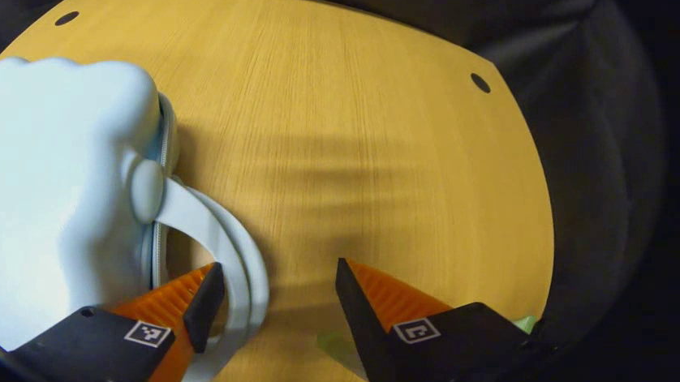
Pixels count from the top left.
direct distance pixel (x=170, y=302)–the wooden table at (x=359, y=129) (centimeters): 23.9
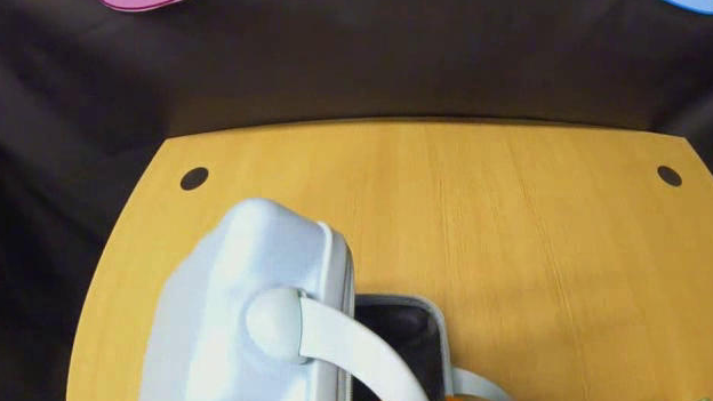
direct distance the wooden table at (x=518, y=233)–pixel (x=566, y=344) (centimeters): 15.1
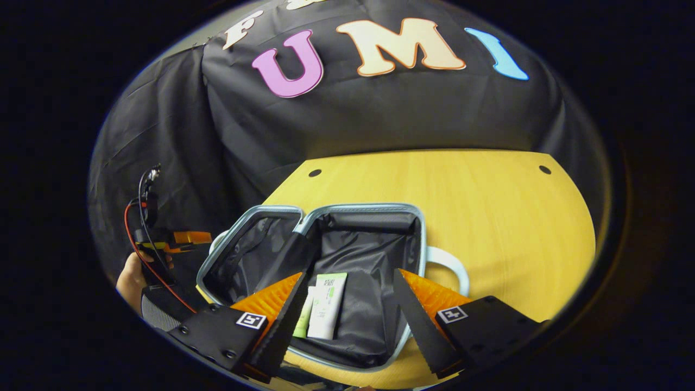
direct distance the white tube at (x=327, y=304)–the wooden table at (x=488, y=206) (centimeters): 39.2
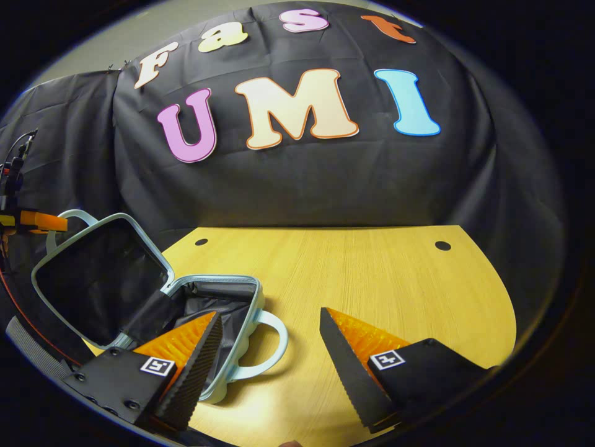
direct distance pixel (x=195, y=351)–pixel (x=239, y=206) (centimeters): 60.5
